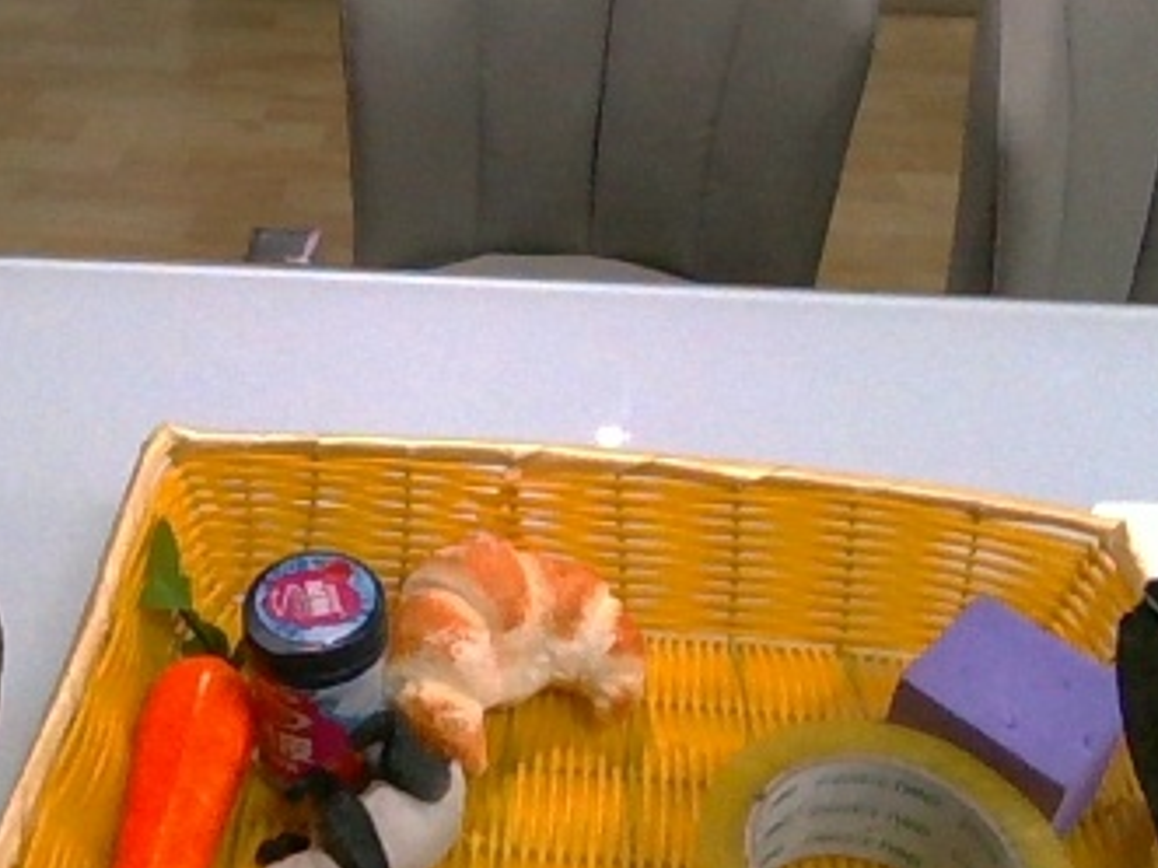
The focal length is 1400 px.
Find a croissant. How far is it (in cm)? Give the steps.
Pixel: (502, 621)
Opposite edges: (389, 693), (609, 594)
Apparent span = √((609 - 389)² + (693 - 594)²) = 241 px
Physical span ≈ 8.9 cm
Depth = focal length × physical span / apparent span = 1400 × 8.9 / 241 = 51.7 cm
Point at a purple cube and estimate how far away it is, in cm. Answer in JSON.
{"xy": [1005, 691], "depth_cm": 45.0}
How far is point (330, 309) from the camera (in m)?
0.793
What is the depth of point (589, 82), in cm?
107.1
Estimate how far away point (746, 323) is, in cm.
79.2
